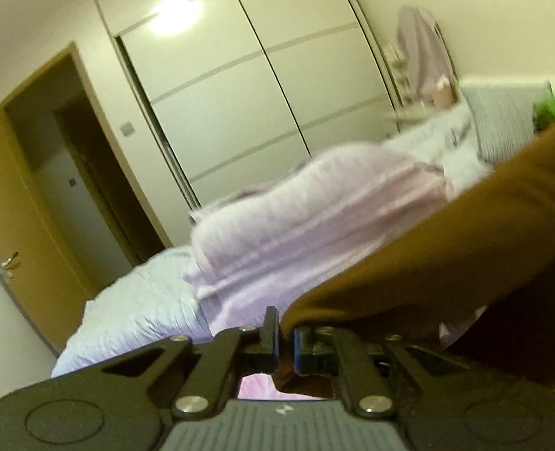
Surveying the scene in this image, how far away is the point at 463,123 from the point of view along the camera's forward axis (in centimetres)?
110.6

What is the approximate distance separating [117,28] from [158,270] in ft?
5.875

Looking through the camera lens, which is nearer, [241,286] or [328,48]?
[241,286]

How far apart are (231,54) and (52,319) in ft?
6.954

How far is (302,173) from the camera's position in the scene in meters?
0.951

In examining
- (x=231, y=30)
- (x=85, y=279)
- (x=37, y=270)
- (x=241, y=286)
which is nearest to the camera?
(x=241, y=286)

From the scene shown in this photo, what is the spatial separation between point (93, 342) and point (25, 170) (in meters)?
1.851

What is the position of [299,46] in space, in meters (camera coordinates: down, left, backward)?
(-1.284, -0.146, -1.986)

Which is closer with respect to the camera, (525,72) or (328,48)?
(525,72)

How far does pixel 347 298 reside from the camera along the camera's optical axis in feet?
0.415

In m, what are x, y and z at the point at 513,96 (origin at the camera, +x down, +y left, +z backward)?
(-0.468, -0.824, -0.806)

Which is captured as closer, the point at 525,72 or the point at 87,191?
the point at 525,72

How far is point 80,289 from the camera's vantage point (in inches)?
79.43

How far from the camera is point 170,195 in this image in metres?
2.106

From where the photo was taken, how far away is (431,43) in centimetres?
147.4

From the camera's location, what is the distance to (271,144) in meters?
2.152

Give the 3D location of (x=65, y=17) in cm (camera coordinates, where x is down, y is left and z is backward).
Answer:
(-156.0, 157.8, -152.8)

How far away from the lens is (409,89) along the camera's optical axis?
74.77 inches

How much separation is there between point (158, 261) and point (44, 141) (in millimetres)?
2674

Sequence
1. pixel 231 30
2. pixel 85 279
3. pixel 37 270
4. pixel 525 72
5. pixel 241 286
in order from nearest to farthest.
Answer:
pixel 241 286
pixel 525 72
pixel 37 270
pixel 231 30
pixel 85 279

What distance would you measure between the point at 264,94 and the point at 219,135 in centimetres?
42.2

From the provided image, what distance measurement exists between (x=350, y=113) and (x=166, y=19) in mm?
1504

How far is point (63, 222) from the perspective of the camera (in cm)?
294.3
